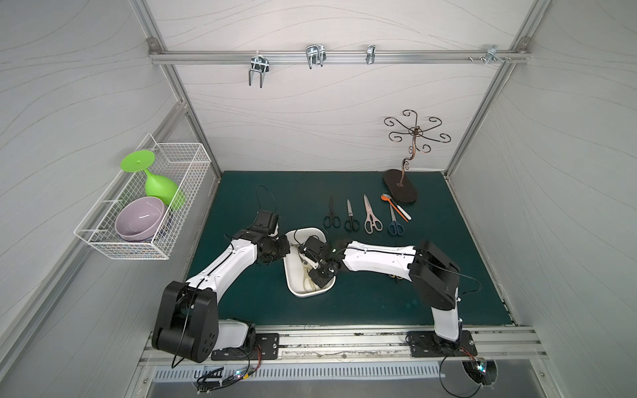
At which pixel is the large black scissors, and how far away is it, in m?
(333, 219), 1.060 m
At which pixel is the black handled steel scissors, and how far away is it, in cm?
(352, 224), 103.8 cm
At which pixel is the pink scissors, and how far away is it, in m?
(372, 223), 1.043 m
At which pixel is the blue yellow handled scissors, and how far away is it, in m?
(394, 228), 1.026 m
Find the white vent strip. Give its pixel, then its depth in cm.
(318, 370), 72.1 cm
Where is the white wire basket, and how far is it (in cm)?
(144, 210), 62.4 cm
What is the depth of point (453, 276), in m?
0.514
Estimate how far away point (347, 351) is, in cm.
74.8
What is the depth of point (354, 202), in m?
1.119
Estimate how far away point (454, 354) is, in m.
0.664
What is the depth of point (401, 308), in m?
0.829
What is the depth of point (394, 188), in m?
1.157
